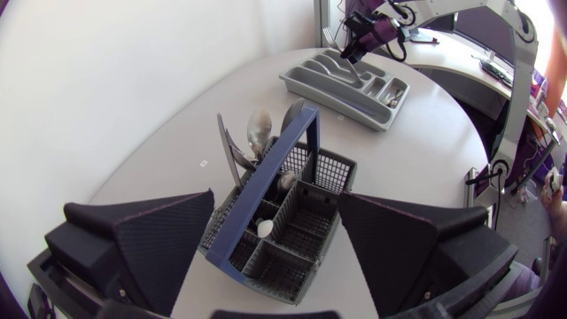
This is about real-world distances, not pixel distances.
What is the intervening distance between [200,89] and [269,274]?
0.66 m

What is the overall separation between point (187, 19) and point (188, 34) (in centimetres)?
5.5

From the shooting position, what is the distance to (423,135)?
44.5 cm

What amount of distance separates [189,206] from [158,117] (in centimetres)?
64.5

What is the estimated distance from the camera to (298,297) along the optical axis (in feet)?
0.61

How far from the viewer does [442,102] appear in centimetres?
52.4

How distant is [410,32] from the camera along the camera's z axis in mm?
1000

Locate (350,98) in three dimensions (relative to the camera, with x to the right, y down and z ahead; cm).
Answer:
(22.1, -13.4, 55.0)

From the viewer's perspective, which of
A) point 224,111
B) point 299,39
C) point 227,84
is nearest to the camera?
point 224,111

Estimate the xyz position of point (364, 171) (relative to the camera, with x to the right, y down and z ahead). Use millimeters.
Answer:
(194, 58, 404)

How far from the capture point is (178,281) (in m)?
0.06

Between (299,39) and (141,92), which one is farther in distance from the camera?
(299,39)

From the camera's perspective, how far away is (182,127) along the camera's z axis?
0.59 m

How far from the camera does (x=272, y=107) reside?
0.59 metres

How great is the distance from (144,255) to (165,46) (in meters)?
0.66

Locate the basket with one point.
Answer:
(292,234)

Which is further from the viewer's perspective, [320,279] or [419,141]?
[419,141]

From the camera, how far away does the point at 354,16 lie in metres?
0.36
